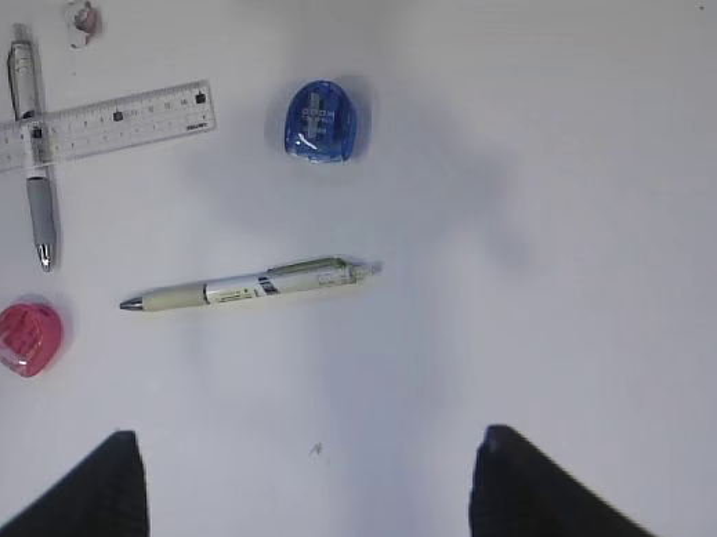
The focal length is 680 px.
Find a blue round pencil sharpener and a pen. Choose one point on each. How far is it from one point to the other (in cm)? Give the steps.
Blue round pencil sharpener: at (322, 116), depth ~ 35.3 cm
Pen: at (328, 272), depth ~ 36.1 cm
Difference in the image plane ~ 8.1 cm
Depth difference = 36.1 - 35.3 = 0.8 cm
Straight-line distance = sqrt(difference in the image plane**2 + depth difference**2) = sqrt(8.1**2 + 0.8**2) = 8.1 cm
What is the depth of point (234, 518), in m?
0.384
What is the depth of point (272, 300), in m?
0.379
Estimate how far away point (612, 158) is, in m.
0.338
